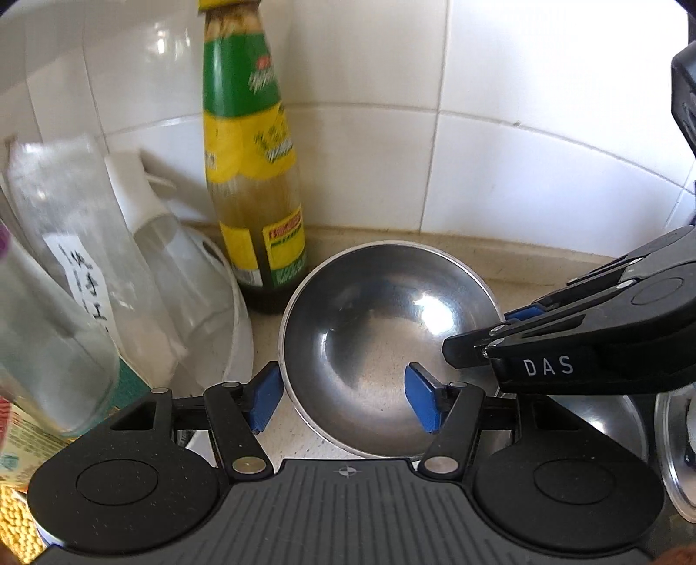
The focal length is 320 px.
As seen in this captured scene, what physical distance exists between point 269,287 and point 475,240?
20.3 cm

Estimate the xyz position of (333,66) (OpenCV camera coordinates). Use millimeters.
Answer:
(-9, -171, 200)

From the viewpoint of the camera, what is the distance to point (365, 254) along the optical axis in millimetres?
162

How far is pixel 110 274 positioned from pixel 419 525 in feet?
0.62

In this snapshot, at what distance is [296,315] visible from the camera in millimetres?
149

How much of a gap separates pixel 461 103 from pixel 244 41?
166mm

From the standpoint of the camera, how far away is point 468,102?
210 mm

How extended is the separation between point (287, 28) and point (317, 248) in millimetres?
207

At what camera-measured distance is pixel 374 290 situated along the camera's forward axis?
0.17 meters

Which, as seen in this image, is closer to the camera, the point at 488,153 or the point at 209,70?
the point at 209,70

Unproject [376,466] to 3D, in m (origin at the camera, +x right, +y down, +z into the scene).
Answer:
(0.006, 0.036, 0.060)

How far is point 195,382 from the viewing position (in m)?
0.21

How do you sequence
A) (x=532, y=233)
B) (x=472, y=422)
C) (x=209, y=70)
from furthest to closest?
(x=532, y=233)
(x=209, y=70)
(x=472, y=422)

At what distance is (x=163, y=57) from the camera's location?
187mm

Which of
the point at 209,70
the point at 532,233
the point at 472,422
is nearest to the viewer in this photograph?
the point at 472,422

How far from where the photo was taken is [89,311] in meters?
0.16

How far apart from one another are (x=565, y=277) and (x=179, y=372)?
39.1 centimetres

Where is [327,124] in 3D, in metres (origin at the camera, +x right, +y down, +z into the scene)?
(-0.015, -0.138, 0.237)

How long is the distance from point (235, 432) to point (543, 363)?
8.7 centimetres

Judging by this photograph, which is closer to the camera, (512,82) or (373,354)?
(373,354)

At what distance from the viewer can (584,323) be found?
6.8cm

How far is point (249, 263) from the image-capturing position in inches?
9.56

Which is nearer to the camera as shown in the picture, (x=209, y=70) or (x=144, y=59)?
(x=209, y=70)
